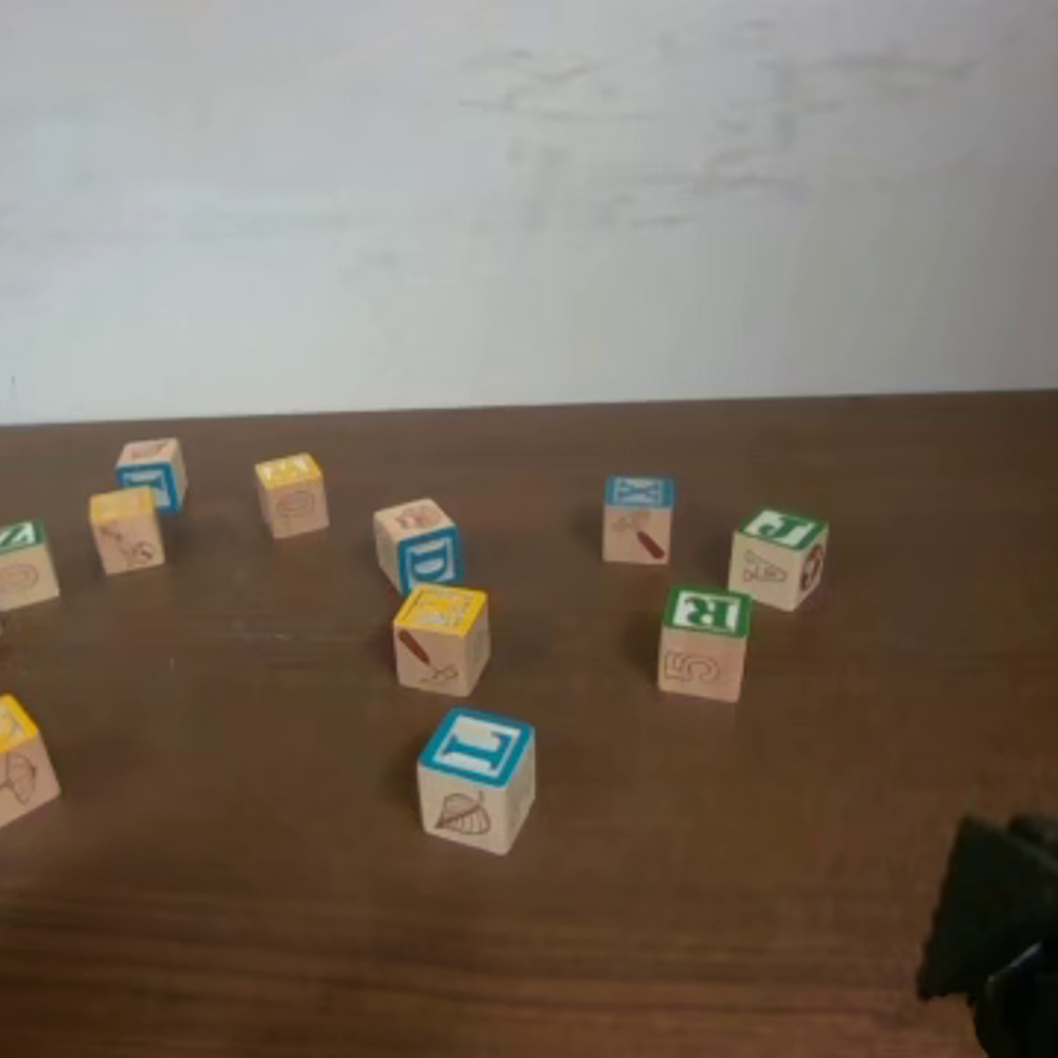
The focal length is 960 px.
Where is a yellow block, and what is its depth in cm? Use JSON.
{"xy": [442, 612], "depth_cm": 38.7}
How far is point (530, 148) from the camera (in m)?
0.570
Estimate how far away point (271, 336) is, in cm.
64.3
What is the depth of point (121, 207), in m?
0.607
